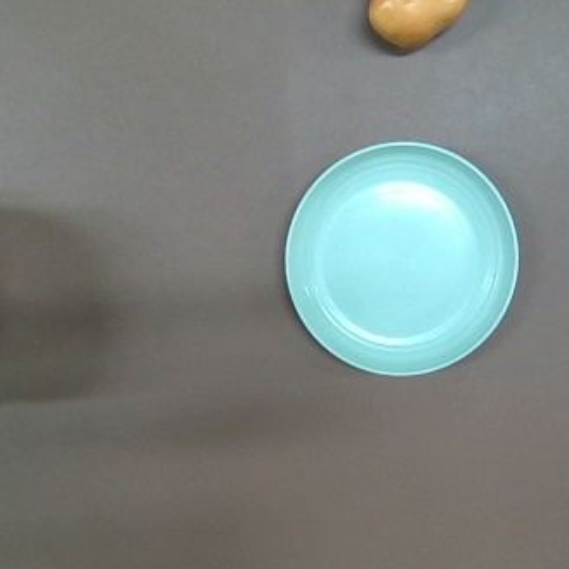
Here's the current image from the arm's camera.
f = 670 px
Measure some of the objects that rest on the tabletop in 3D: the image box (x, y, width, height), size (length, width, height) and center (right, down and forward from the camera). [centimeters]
1. turquoise plate: [286, 142, 233, 234], [19.4, 19.2, 1.8], [10.2, -1.9, 58.1] cm

